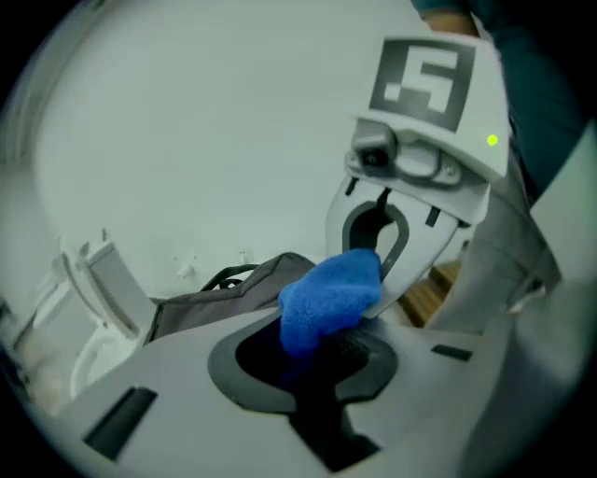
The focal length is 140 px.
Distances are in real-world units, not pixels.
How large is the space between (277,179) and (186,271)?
682 mm

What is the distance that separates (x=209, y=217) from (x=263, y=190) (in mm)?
284

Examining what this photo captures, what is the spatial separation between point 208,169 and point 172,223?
0.34m

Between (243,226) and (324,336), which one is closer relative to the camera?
(324,336)

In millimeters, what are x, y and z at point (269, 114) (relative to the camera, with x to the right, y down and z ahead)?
(-110, -481, 432)

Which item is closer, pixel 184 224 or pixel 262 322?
pixel 262 322

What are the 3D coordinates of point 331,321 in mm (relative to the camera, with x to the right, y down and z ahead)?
(19, 46, 71)

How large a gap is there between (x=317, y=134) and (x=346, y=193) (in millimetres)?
528

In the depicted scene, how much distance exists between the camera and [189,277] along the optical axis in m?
0.70

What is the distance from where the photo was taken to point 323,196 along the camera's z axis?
597 mm

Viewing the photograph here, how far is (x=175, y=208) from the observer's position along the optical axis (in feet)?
1.78

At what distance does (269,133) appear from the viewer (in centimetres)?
46.6

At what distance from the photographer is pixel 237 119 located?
0.42m

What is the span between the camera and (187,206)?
0.55 metres

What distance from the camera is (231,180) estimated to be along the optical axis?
532 millimetres

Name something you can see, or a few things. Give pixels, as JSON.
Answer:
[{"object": "cloth", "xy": [330, 295]}]

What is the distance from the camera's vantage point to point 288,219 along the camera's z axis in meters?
0.62

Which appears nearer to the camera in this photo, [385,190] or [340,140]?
[385,190]
